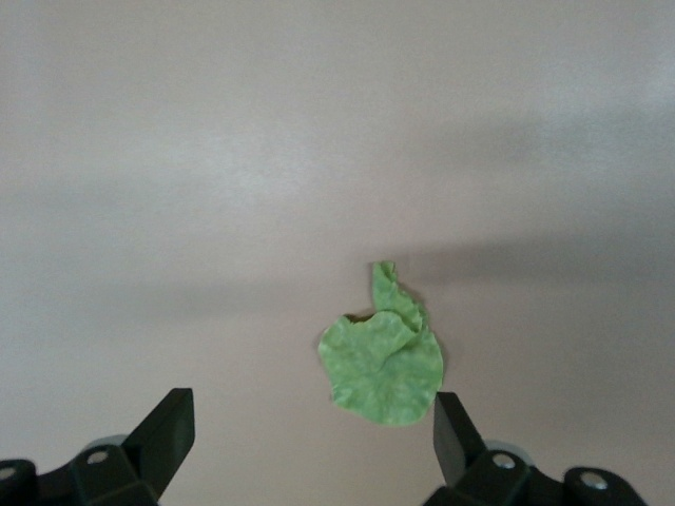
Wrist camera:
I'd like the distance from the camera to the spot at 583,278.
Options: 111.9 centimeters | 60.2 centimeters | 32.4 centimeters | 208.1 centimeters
32.4 centimeters
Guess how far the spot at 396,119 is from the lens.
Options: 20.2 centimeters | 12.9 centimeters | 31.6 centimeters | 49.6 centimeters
31.6 centimeters
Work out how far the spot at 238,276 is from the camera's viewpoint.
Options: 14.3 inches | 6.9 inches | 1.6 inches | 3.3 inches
14.3 inches
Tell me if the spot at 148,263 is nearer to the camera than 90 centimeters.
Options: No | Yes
Yes
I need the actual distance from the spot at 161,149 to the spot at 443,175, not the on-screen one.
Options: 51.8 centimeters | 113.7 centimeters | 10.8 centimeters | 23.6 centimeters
23.6 centimeters
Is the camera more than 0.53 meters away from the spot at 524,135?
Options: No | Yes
No
